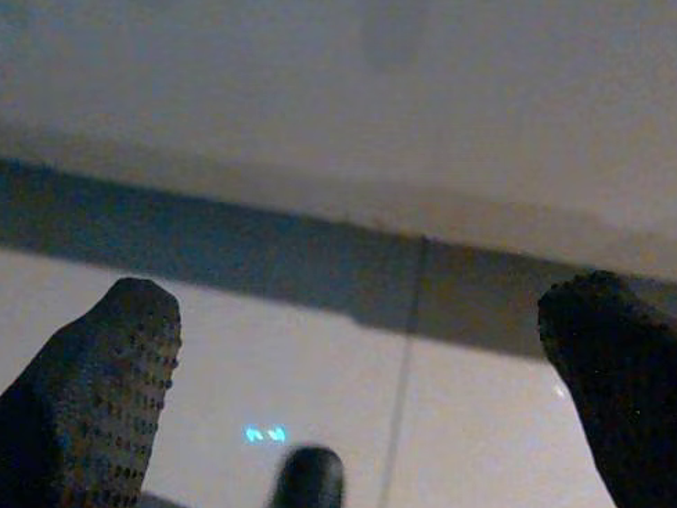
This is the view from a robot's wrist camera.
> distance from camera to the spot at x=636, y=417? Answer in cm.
~7.4 centimeters
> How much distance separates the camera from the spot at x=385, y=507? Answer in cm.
~59.9 centimeters
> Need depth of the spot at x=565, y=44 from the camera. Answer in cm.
~26.3 centimeters
